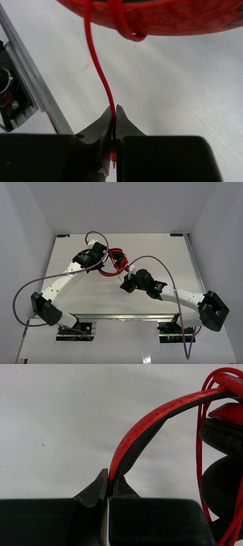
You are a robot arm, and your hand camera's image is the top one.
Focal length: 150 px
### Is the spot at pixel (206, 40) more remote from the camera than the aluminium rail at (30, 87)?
No.

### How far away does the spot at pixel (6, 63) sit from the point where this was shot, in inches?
15

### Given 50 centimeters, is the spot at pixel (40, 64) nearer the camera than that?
Yes.

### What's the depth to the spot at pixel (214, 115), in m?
0.23

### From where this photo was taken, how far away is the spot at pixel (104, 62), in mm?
304

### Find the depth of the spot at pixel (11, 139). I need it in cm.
3

